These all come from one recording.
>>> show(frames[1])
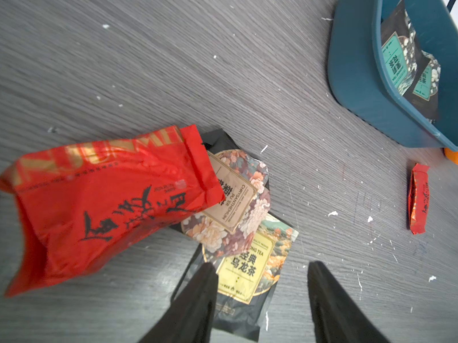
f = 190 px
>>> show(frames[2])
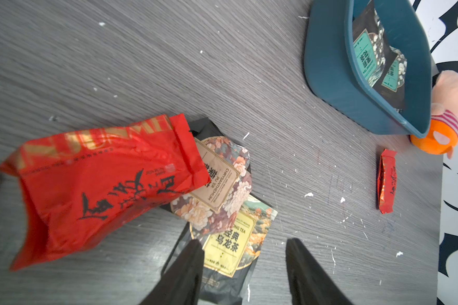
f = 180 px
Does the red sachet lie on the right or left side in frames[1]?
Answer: left
